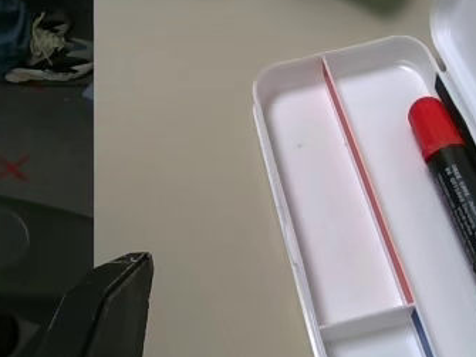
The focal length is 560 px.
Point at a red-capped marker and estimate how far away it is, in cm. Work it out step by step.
Location: (442, 147)
Edges: (440, 188), (475, 172)
Span in the image = √((475 − 440)² + (188 − 172)²) = 38 px
True span ≈ 1.5 cm
Distance = focal length × true span / span in the image = 560 × 1.5 / 38 = 22.1 cm
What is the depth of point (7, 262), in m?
0.395
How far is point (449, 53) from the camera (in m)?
0.255
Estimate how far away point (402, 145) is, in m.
0.248
